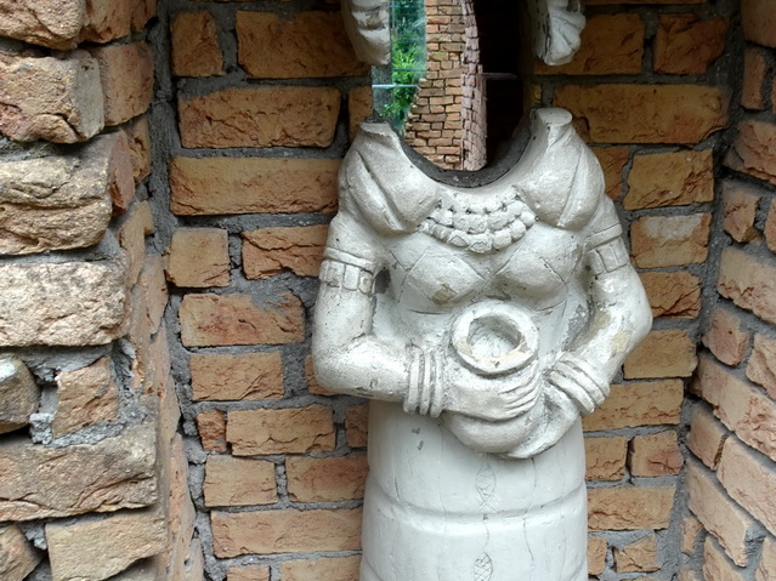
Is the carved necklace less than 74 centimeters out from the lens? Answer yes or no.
No
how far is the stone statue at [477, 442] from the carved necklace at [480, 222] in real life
33 centimeters
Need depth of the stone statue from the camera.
184 centimeters
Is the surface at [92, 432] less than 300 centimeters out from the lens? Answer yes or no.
Yes
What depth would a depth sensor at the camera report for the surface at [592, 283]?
192 centimeters
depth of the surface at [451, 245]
179 centimeters
